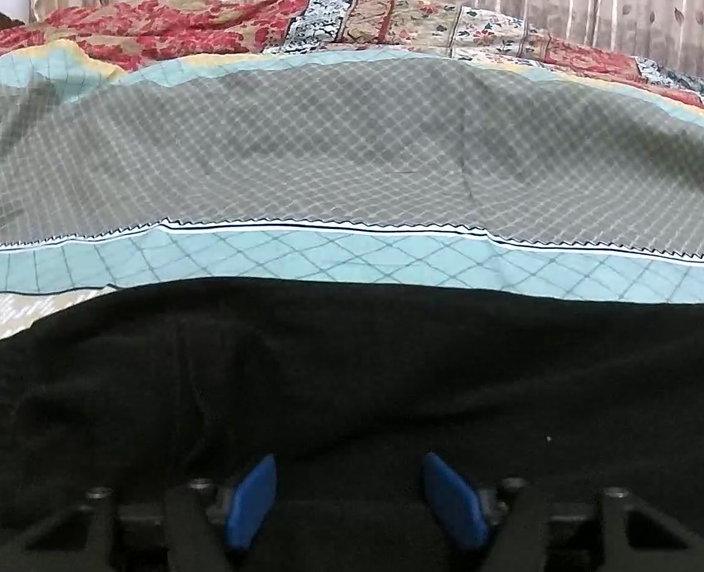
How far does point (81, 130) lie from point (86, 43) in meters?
0.290

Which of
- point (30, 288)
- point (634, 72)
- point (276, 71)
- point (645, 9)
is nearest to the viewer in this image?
point (30, 288)

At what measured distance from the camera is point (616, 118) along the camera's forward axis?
0.388 meters

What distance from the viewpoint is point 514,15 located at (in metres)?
0.974

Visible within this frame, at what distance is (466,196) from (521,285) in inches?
5.16

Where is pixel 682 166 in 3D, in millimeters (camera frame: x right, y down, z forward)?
(333, -137, 379)

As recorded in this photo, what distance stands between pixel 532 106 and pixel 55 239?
0.445 m

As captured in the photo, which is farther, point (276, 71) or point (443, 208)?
point (276, 71)

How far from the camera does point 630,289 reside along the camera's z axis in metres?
0.250

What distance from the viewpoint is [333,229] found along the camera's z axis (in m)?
0.309

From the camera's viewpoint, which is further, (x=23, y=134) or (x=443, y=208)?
(x=23, y=134)

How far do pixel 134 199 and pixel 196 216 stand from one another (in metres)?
0.092

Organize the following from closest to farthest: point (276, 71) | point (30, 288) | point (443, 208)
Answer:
point (30, 288) < point (443, 208) < point (276, 71)

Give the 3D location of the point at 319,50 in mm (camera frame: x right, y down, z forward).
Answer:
(-48, -352, 628)

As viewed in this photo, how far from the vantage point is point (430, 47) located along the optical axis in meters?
0.731

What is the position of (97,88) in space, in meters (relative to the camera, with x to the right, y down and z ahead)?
(-0.303, -0.250, 0.469)

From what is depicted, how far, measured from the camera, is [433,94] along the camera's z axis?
1.362 ft

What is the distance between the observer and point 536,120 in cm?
39.9

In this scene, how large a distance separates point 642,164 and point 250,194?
0.367 m

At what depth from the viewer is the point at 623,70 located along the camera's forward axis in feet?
2.446

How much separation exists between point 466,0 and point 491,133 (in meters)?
0.812

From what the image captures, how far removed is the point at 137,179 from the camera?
15.98 inches
